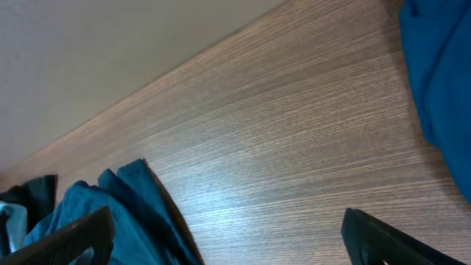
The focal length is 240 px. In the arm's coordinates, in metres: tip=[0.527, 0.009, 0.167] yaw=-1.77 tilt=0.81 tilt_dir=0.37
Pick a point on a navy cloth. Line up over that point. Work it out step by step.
Navy cloth: at (436, 19)
Where the gripper would land: (317, 199)
Error right in the image ≈ 0.112 m
Error up in the image ≈ 0.149 m
Image right, in the arm's axes = (cos(yaw), sin(yaw)) = (cos(-1.77), sin(-1.77)) = (-0.198, -0.980)
Image up, in the arm's axes = (-sin(yaw), cos(yaw)) = (0.980, -0.198)
Move = error right × image right + error up × image up = 0.112 × (-0.198, -0.980) + 0.149 × (0.980, -0.198) = (0.124, -0.139) m
Goal = tip + move = (0.527, 0.009) + (0.124, -0.139) = (0.651, -0.130) m
Length of the move = √(0.124² + (-0.139)²) = 0.186 m
Already lined up (within 0.02 m)? 0.186 ≥ 0.02, so no
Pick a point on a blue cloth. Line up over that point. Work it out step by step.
Blue cloth: at (149, 243)
Where the gripper would land: (317, 199)
Error right in the image ≈ -0.211 m
Error up in the image ≈ -0.061 m
Image right, in the arm's axes = (cos(yaw), sin(yaw)) = (cos(-1.77), sin(-1.77)) = (-0.198, -0.980)
Image up, in the arm's axes = (-sin(yaw), cos(yaw)) = (0.980, -0.198)
Move = error right × image right + error up × image up = -0.211 × (-0.198, -0.980) + (-0.061) × (0.980, -0.198) = (-0.018, 0.219) m
Goal = tip + move = (0.527, 0.009) + (-0.018, 0.219) = (0.509, 0.228) m
Length of the move = √((-0.018)² + 0.219²) = 0.220 m
Already lined up (within 0.02 m)? 0.220 ≥ 0.02, so no
